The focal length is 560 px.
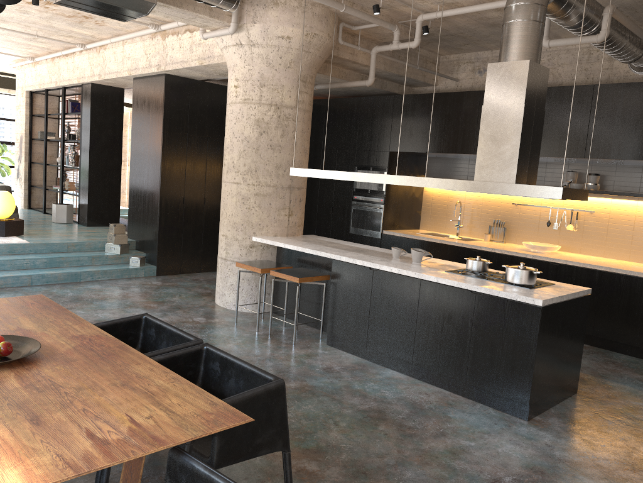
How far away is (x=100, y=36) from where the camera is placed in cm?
898

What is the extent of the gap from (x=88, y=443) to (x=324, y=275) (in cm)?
402

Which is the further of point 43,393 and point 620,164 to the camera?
point 620,164

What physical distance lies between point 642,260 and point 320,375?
4.69 m

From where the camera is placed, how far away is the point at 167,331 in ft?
11.3

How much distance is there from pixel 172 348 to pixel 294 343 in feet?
8.77

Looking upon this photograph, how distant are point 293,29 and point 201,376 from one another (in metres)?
4.43

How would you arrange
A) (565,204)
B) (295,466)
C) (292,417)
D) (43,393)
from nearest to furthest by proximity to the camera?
(43,393), (295,466), (292,417), (565,204)

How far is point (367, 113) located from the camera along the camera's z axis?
348 inches

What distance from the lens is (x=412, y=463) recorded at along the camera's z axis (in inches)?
137

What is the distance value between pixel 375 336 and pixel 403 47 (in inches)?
143

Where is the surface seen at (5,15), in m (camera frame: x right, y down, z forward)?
(-4.58, -3.28, 8.08)

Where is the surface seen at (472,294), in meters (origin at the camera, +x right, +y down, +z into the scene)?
(1.23, 0.43, 4.54)

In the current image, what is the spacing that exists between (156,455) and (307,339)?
2.72m

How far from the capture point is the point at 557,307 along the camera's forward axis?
4352mm

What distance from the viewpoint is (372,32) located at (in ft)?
24.3

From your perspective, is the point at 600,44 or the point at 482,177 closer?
the point at 482,177

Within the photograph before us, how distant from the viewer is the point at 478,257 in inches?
205

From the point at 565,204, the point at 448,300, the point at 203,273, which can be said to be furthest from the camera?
the point at 203,273

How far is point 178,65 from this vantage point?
7.64 meters

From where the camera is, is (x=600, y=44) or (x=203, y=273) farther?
(x=203, y=273)

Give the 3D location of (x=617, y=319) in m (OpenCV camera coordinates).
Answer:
(3.36, 0.89, 6.33)

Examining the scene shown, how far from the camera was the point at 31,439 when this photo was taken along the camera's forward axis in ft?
6.33
